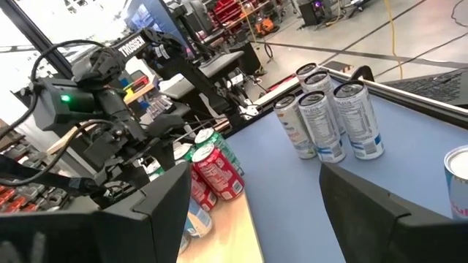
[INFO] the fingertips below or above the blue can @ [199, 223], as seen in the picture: above
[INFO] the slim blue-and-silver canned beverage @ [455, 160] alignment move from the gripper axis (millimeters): right: 222; down: 60
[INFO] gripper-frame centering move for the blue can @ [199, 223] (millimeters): left: 83; down: 259
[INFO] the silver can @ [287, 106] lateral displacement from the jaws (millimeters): right: 93
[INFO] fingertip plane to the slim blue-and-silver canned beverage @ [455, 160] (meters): 0.127
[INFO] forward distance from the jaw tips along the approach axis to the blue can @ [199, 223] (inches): 10.1
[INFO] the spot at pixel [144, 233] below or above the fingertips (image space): below
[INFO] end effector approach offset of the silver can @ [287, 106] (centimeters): 39.2
